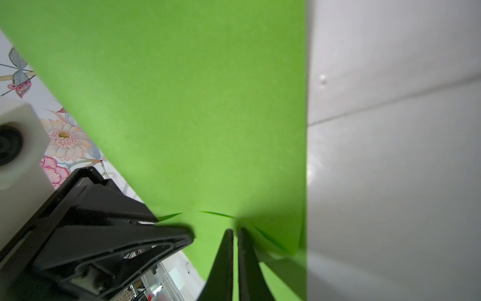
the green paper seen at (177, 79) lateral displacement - left 0.02 meters
